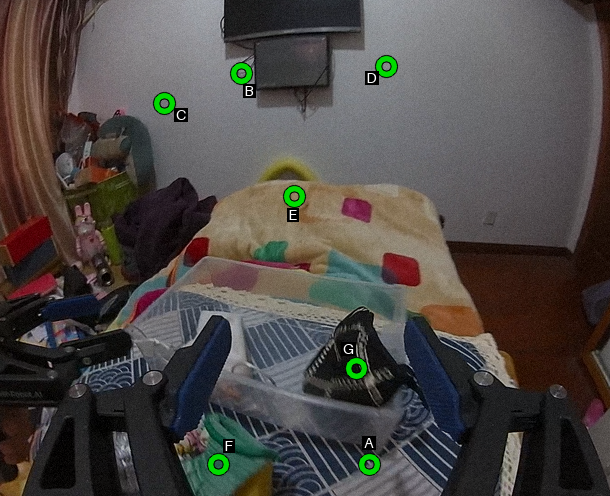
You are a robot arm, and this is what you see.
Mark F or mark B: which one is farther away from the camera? mark B
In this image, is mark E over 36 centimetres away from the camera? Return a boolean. true
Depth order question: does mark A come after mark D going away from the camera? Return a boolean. false
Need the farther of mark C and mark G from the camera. mark C
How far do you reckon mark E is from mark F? 74.1 centimetres
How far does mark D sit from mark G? 148.6 centimetres
